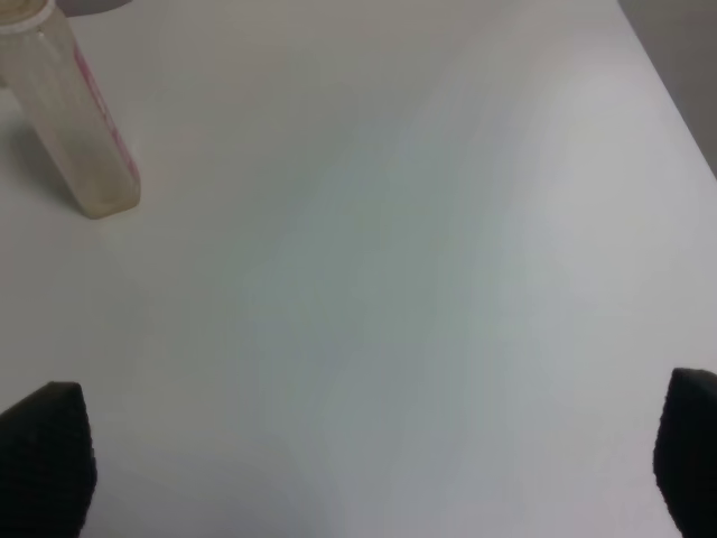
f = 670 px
I want to know how far the spot at pixel (306, 176) is from the camera.
=> approximately 45.9 centimetres
Which object lies further away from the lens, the spot at pixel (602, 311) or the spot at pixel (625, 74)?
=> the spot at pixel (625, 74)
How far does the camera sit from the spot at pixel (494, 239)?
=> approximately 41.9 centimetres
Depth reading at the spot at pixel (658, 327)?
=> approximately 37.5 centimetres
Range to the spot at pixel (575, 428)?
=> approximately 34.1 centimetres
